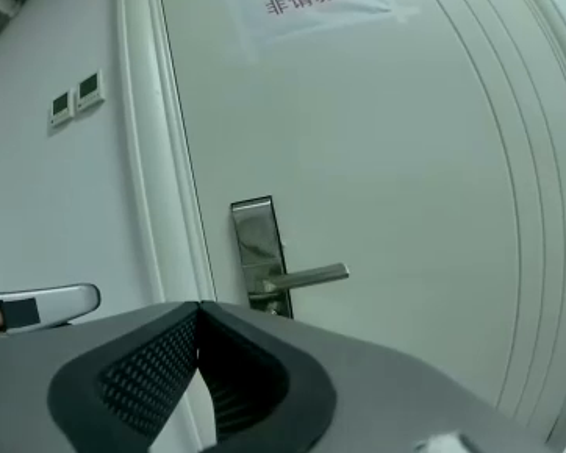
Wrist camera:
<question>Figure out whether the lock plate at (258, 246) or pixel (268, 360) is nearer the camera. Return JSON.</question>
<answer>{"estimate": "pixel (268, 360)"}</answer>
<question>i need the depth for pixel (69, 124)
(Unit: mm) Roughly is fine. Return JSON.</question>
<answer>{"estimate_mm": 380}</answer>
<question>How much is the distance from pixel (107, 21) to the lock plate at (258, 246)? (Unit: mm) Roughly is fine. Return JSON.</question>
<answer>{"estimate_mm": 672}</answer>
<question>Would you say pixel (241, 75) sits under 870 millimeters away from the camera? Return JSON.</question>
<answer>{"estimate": true}</answer>
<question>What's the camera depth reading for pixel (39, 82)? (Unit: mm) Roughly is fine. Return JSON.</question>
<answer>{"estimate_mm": 366}</answer>
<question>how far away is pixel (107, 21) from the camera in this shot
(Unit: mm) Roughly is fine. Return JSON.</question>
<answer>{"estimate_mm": 344}</answer>
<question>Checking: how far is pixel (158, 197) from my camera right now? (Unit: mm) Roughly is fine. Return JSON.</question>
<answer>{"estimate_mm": 379}</answer>
